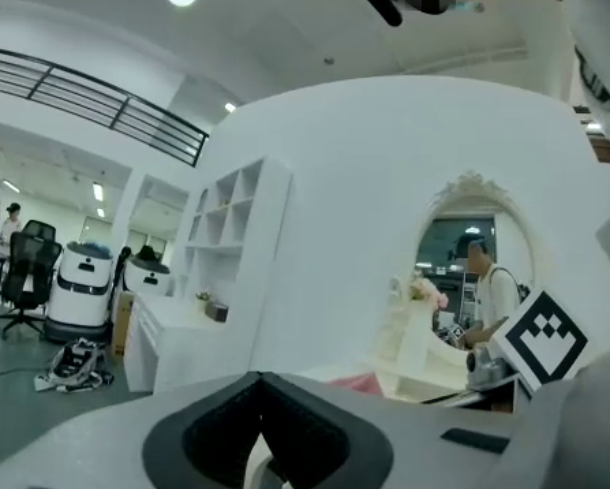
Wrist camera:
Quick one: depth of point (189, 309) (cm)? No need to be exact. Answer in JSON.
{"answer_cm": 126}
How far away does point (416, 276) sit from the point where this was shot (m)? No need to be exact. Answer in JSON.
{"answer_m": 0.70}
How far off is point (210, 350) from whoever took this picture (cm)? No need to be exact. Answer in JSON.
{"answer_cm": 93}
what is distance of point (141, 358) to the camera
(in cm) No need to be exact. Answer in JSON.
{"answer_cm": 103}
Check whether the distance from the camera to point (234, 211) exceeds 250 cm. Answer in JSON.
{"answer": false}
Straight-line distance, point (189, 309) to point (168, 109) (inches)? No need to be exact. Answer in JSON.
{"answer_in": 165}
